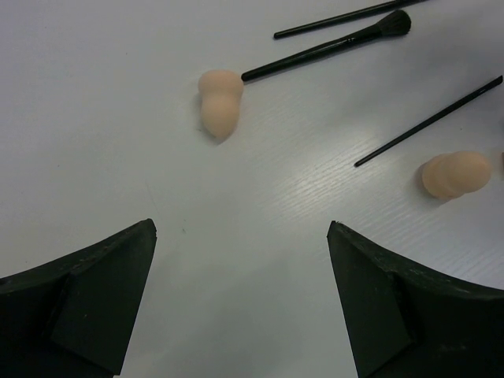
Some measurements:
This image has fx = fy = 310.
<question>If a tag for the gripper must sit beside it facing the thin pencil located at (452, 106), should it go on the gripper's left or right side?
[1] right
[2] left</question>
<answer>[1]</answer>
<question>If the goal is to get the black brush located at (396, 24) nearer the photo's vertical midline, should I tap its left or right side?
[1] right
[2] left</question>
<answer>[1]</answer>
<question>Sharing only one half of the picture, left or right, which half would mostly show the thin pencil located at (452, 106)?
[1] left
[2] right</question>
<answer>[2]</answer>
